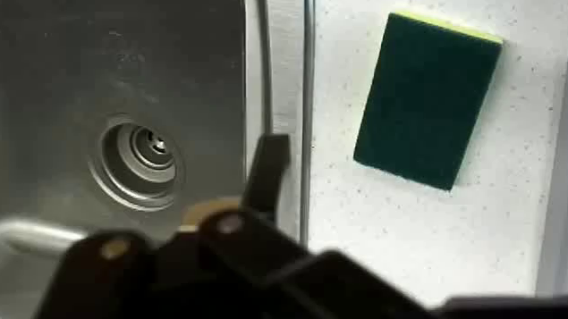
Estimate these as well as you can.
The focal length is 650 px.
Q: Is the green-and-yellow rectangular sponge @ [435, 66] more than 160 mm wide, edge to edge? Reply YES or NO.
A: NO
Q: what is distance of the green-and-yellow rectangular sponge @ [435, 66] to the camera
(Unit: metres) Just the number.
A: 0.401
